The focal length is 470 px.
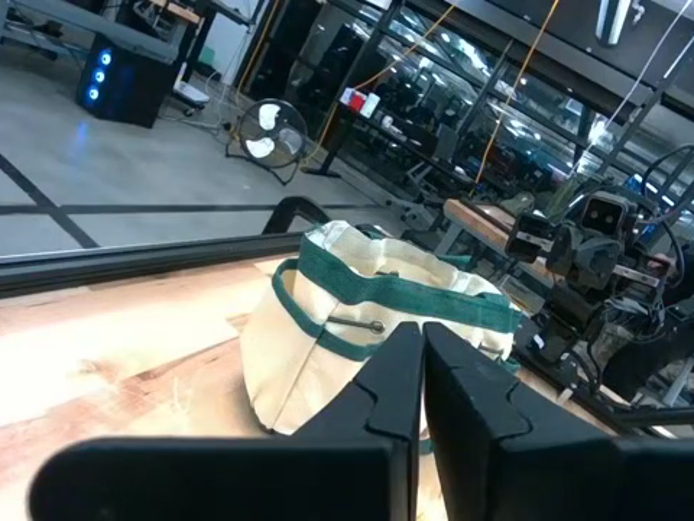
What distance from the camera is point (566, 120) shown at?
3.255 m

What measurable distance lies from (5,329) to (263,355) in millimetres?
169

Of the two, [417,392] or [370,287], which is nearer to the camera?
[417,392]

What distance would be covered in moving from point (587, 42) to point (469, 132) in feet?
3.267

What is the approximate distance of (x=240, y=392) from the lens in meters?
0.376

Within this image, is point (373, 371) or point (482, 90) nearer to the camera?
point (373, 371)

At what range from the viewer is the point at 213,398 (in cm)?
35.7

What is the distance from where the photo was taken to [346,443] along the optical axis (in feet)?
0.114

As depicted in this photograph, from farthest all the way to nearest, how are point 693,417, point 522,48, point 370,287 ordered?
point 522,48 > point 693,417 > point 370,287

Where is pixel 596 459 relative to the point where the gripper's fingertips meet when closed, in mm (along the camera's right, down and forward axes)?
(2, -4, -73)

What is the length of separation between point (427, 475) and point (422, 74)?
12.002ft

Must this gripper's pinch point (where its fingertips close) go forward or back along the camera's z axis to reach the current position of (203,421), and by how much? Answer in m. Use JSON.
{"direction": "forward", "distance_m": 0.225}

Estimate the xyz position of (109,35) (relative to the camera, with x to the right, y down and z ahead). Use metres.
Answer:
(-1.635, -1.553, 3.349)

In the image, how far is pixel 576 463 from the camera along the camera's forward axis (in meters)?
0.039

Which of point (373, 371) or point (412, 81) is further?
point (412, 81)

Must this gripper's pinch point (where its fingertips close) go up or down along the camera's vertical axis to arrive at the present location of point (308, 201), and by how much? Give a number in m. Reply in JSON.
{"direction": "up", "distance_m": 0.118}

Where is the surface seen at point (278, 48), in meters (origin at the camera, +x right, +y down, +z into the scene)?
(-0.584, -1.827, 4.093)

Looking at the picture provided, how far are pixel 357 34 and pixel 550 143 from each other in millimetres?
1767

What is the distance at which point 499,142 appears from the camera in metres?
3.446

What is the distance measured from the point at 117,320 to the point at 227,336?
9.1 centimetres

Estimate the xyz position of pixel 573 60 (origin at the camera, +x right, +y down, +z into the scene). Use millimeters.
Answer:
(1597, -1413, 3184)

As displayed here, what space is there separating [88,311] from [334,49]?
12.915 ft

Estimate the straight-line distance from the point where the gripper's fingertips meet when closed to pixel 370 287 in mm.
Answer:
187

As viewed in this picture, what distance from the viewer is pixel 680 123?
295.2cm

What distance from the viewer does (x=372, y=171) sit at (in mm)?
3887

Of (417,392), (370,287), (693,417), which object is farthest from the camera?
(693,417)

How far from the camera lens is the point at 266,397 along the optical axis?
1.085 feet
